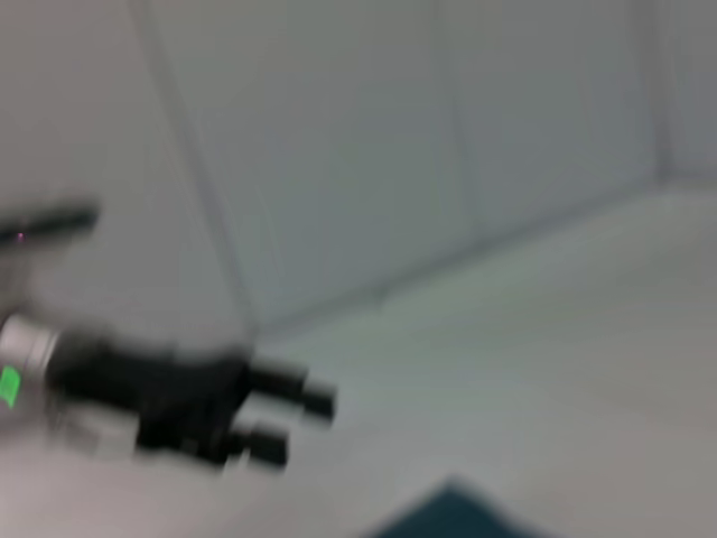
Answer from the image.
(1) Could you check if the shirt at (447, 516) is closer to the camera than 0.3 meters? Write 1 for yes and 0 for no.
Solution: 0
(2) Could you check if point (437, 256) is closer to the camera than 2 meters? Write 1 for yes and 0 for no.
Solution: 1
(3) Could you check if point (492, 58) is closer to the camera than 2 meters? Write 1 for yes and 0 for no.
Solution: 1
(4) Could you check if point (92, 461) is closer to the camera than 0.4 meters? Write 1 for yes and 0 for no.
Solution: 0
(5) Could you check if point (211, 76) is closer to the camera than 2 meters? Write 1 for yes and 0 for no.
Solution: 1
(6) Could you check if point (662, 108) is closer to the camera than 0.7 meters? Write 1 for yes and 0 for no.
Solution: 0
